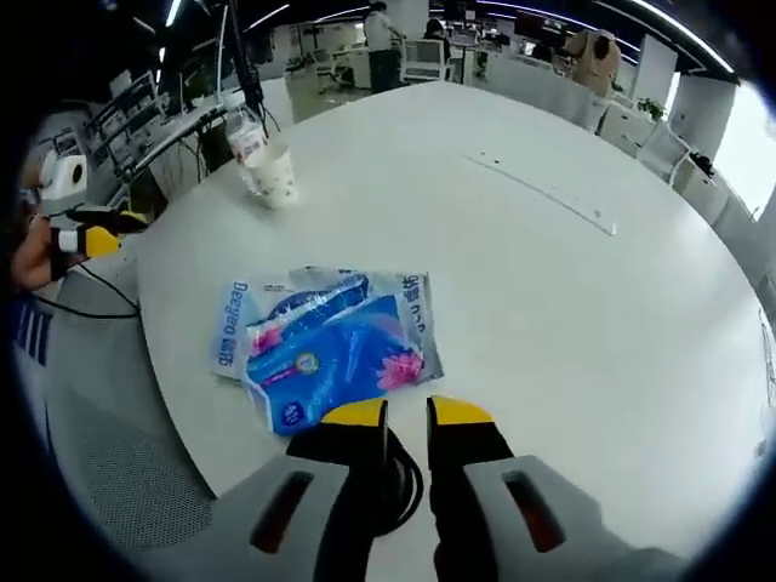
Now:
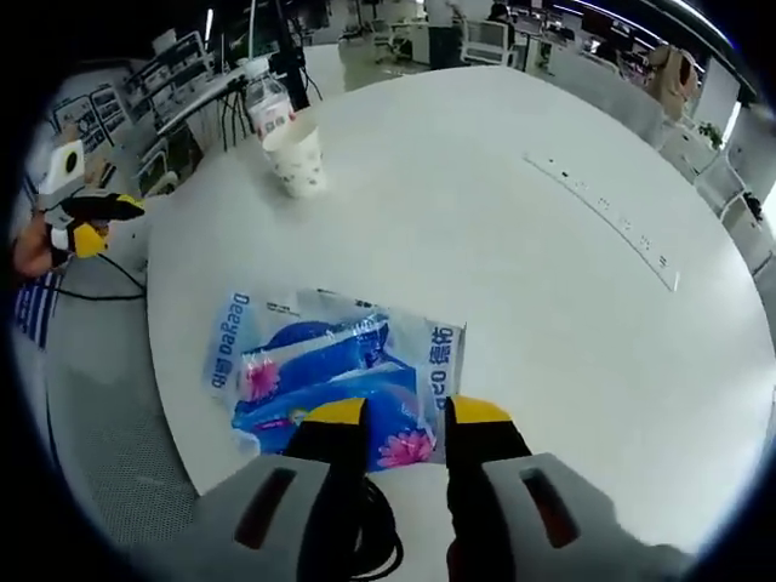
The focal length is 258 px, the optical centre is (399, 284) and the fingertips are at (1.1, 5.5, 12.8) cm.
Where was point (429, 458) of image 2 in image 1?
[420, 375]
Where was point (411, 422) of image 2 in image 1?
[399, 346]
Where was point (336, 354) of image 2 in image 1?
[329, 308]
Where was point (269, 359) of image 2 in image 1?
[272, 326]
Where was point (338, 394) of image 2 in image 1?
[335, 335]
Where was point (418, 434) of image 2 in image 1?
[407, 354]
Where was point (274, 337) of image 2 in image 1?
[274, 309]
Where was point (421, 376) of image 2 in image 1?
[399, 301]
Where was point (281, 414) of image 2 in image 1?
[289, 362]
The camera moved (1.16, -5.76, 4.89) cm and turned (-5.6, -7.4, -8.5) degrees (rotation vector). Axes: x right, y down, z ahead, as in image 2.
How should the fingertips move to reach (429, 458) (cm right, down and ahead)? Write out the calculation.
Match in image 1: (420, 375)
Lens distortion: too large to triangulate
Depth: about 13.7 cm
Right of the camera: about 1.9 cm
Down from the camera: about 11.2 cm
From the fingertips = (right, down, depth) - fingertips = (1.9, 11.2, 13.7) - (1.1, 5.5, 12.8) = (0.8, 5.7, 0.9) cm
Between the fingers? no
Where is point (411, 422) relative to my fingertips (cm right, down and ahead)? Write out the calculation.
Match in image 1: (399, 346)
Lens distortion: too large to triangulate
Depth: about 14.3 cm
Right of the camera: about 0.7 cm
Down from the camera: about 8.6 cm
From the fingertips = (right, down, depth) - fingertips = (0.7, 8.6, 14.3) - (1.1, 5.5, 12.8) = (-0.4, 3.1, 1.5) cm
Between the fingers? no
